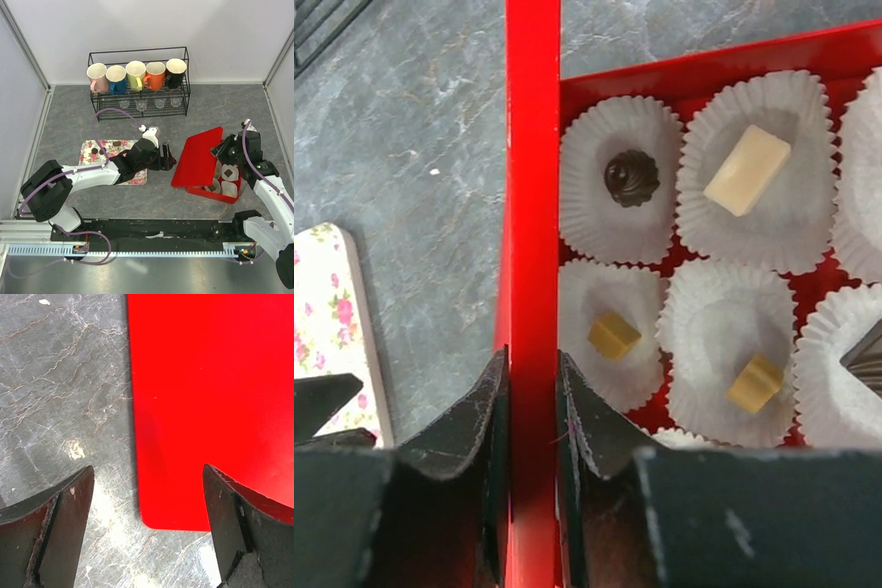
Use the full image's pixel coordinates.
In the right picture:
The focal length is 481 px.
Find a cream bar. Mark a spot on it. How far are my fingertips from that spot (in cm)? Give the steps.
Where the fingertips would meet: at (534, 362), depth: about 14.9 cm
Cream bar: at (746, 169), depth: about 21.2 cm
Ahead = object depth - fingertip depth = 21.2 - 14.9 = 6.3 cm
Right of the fingertips: about 9.4 cm
Down from the fingertips: about -7.7 cm
Distance = sqrt(ahead^2 + right^2 + down^2) = sqrt(6.3^2 + 9.4^2 + (-7.7)^2) = 13.7 cm
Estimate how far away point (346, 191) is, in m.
0.405
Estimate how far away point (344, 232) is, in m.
0.397
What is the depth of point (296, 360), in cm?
47.1
